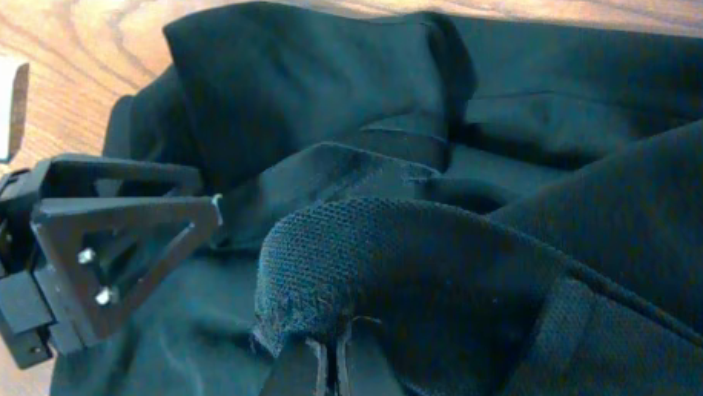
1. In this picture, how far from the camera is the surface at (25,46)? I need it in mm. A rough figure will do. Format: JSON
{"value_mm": 464}
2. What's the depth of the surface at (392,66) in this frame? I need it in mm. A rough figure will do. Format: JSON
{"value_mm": 257}
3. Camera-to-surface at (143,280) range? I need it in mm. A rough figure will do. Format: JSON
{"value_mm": 230}
